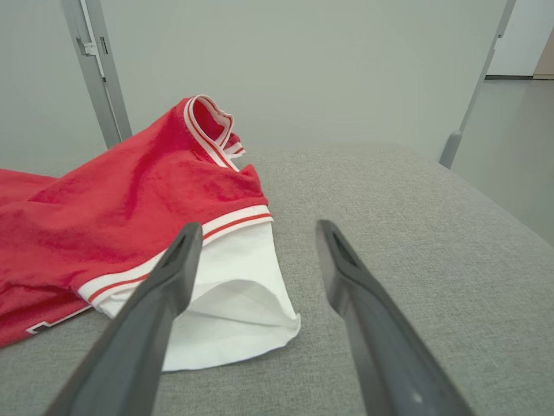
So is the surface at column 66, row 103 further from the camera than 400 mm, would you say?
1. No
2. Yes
2. Yes
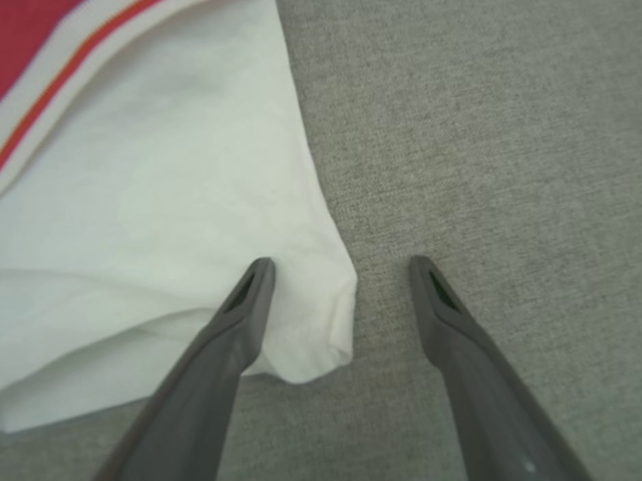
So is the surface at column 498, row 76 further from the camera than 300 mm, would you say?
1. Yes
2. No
2. No
